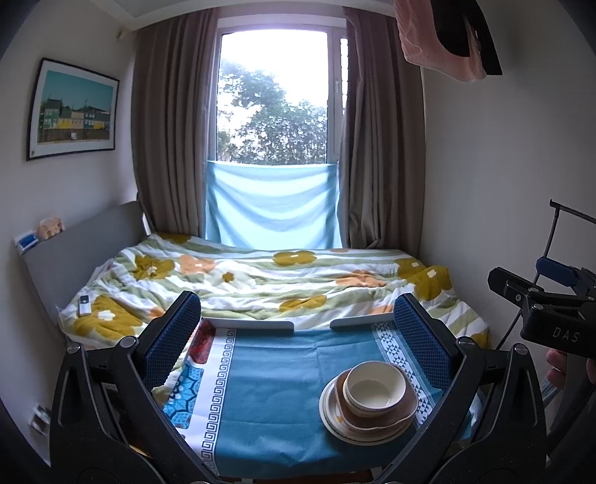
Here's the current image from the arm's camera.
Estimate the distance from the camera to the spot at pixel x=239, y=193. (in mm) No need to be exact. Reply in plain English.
Its depth is about 1670 mm.
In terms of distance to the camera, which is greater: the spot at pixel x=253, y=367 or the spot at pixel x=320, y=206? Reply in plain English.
The spot at pixel x=320, y=206 is deeper.
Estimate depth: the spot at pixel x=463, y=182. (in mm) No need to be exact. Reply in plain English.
It's 1151 mm away.
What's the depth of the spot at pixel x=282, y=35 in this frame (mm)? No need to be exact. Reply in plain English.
The camera is 1485 mm from the spot at pixel x=282, y=35.
